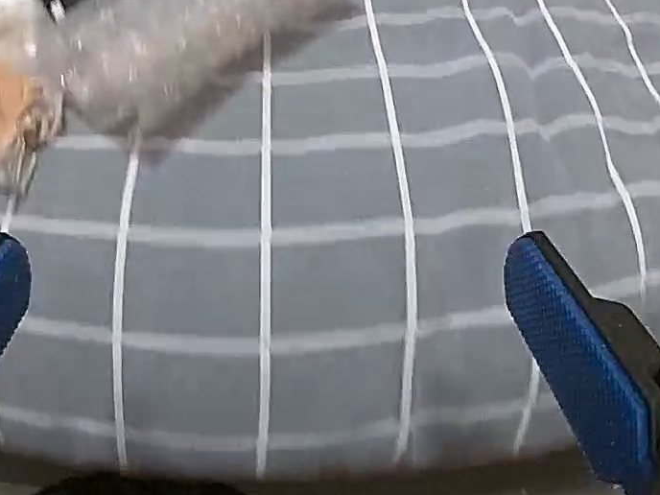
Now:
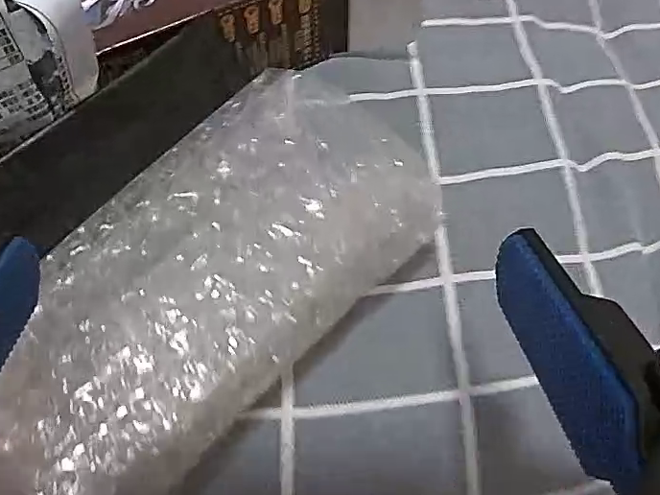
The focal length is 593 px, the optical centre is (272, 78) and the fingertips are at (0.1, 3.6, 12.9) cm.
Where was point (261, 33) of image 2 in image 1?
out of view
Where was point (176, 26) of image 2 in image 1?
out of view
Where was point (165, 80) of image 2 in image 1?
out of view
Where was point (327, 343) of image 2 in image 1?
[291, 47]
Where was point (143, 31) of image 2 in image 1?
out of view
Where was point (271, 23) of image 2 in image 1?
out of view
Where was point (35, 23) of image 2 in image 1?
out of view
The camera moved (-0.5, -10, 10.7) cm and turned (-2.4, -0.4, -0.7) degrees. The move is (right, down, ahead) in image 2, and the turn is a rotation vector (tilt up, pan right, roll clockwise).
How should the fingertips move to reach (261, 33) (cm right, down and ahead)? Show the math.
Match in image 1: out of view, so can't triangulate
Depth ≈ 20.3 cm
Right of the camera = (x - centre x) · depth / focal length = (261 - 272) · 20.3 / 593 = -0.4 cm
Down from the camera = (y - centre y) · depth / focal length = (33 - 78) · 20.3 / 593 = -1.5 cm
Offset = (right, down, depth) - fingertips = (-0.4, -1.5, 20.3) - (0.1, 3.6, 12.9) = (-0.5, -5.1, 7.4) cm
Between the fingers? no
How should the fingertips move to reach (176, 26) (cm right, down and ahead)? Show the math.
Match in image 1: out of view, so can't triangulate
Depth ≈ 18.5 cm
Right of the camera = (x - centre x) · depth / focal length = (176 - 272) · 18.5 / 593 = -3.0 cm
Down from the camera = (y - centre y) · depth / focal length = (26 - 78) · 18.5 / 593 = -1.6 cm
Offset = (right, down, depth) - fingertips = (-3.0, -1.6, 18.5) - (0.1, 3.6, 12.9) = (-3.1, -5.2, 5.6) cm
Between the fingers? no
